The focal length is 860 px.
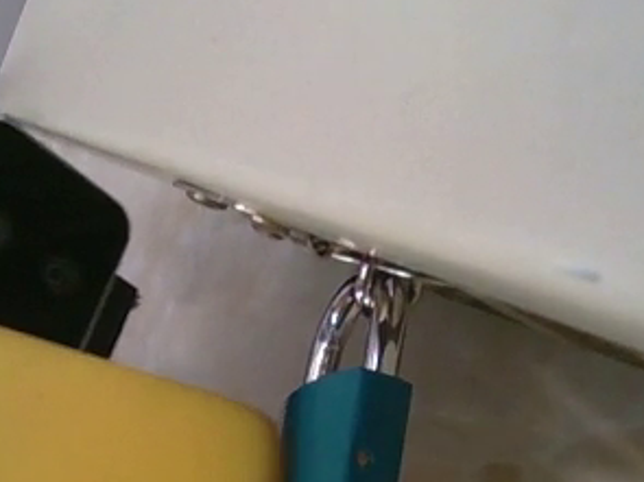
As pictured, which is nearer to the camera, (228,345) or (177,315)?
(228,345)

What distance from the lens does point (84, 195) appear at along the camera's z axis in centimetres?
18.4

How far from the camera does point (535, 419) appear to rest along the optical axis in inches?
5.63

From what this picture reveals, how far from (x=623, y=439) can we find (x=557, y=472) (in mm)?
12

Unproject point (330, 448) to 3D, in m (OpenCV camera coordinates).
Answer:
(0.001, 0.022, 0.089)

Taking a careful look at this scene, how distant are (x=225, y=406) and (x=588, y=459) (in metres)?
0.07

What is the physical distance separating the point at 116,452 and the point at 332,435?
0.075ft

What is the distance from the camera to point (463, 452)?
0.15 m

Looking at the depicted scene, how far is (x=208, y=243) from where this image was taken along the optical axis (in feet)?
0.90

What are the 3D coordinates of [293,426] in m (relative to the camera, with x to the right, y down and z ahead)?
(-0.003, 0.021, 0.096)

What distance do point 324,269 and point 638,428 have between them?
100 millimetres

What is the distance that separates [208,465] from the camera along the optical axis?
0.09 m

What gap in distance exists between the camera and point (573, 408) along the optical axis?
0.14m

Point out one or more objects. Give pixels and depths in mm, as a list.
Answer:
- padlock (335, 480): 86 mm

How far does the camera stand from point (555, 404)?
0.14 m

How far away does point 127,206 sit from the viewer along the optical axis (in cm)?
35.2
